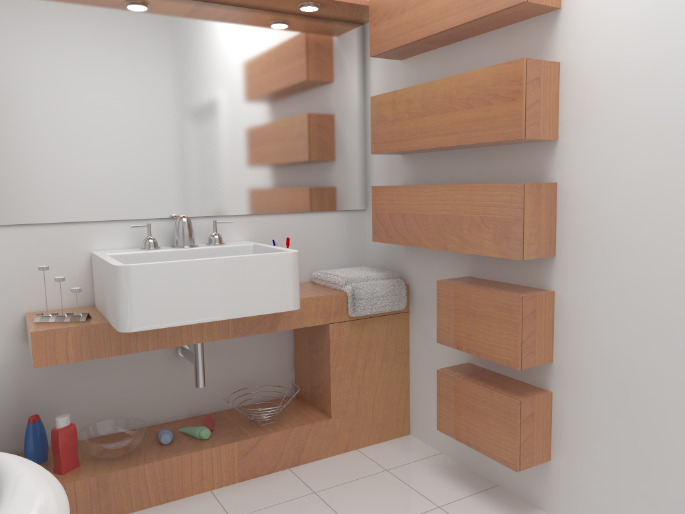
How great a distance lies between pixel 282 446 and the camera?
95.9 inches

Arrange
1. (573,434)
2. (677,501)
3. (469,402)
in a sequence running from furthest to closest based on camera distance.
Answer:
1. (469,402)
2. (573,434)
3. (677,501)

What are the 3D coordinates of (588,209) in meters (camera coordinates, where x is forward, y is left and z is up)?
(1.85, -0.77, 0.15)

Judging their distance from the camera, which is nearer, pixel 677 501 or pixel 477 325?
pixel 677 501

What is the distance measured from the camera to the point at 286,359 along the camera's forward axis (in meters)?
2.81

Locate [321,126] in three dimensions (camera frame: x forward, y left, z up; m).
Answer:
(2.78, 0.10, 0.61)

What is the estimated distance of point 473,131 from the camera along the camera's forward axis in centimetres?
203

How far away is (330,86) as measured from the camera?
279 cm

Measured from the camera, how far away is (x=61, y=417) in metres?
2.09

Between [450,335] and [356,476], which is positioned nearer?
[450,335]

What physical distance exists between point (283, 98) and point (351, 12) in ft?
1.59

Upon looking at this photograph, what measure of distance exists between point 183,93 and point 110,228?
0.63 meters

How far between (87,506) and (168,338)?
0.64 m

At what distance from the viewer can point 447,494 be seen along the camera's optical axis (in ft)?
7.31

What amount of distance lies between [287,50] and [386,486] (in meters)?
1.90

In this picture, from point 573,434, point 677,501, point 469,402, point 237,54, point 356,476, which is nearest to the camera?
point 677,501

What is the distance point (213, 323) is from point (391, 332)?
830 mm

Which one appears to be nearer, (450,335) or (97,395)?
(450,335)

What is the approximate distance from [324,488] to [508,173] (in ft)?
4.51

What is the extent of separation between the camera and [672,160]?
1.61m

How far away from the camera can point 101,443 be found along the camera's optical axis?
2300mm

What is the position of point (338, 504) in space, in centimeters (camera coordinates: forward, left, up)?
(218, 1, -91)

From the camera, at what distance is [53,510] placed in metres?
0.99
